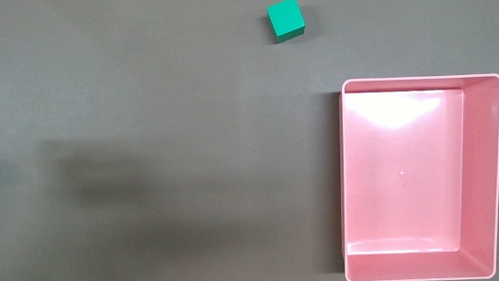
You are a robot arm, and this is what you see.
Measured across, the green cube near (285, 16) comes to 5 cm.
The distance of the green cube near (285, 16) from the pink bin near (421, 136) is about 32 cm.
